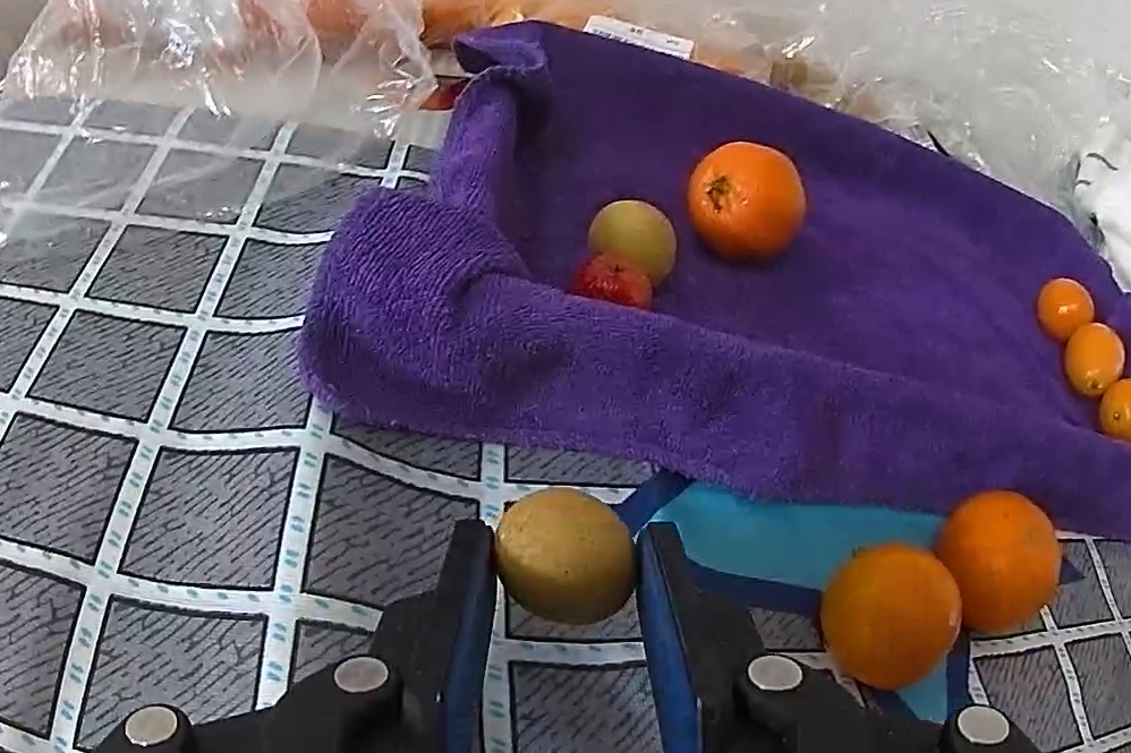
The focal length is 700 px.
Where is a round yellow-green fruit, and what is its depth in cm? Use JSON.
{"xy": [564, 559], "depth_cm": 10.8}
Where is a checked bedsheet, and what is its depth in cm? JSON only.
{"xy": [9, 486], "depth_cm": 11.9}
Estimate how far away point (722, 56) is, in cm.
33.9
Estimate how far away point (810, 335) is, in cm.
22.3
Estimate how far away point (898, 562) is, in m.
0.138
